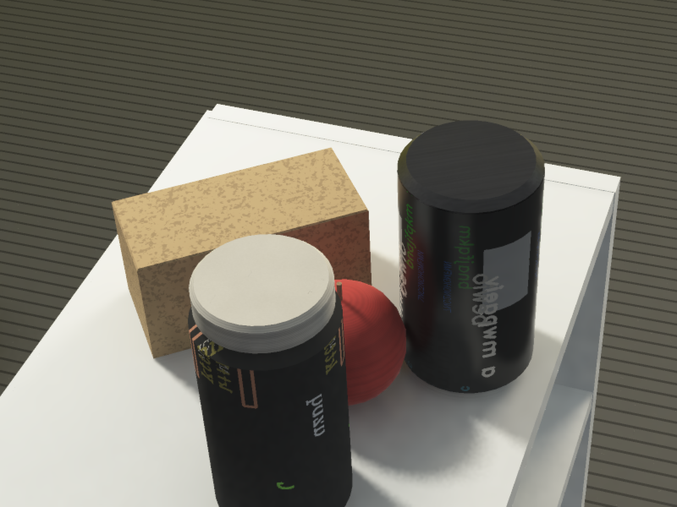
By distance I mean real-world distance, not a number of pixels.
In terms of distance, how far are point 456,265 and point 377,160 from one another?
212 millimetres

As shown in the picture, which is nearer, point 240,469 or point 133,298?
point 240,469

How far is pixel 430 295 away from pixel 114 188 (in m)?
2.024

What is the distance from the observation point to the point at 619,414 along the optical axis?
84.74 inches

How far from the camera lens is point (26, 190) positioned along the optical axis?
2628 mm

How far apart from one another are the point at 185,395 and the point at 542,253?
0.210 m

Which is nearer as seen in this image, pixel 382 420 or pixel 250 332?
pixel 250 332

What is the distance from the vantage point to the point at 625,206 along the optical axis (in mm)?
2517

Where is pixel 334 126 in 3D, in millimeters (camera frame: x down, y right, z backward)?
(-77, -2, -861)

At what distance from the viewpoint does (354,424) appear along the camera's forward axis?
681 millimetres

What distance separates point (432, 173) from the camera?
62.7cm

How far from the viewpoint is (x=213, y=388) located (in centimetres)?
57.3

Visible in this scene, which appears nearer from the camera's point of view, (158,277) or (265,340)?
(265,340)

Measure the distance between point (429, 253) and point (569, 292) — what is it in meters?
0.135

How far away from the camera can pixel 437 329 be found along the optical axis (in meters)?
0.665

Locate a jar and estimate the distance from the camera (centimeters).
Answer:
(272, 373), 55.6 centimeters

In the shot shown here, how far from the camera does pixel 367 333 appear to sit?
2.152ft

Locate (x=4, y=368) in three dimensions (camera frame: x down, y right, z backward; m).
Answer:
(0.186, -0.537, -2.283)

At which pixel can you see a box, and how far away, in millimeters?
(226, 215), 707 millimeters
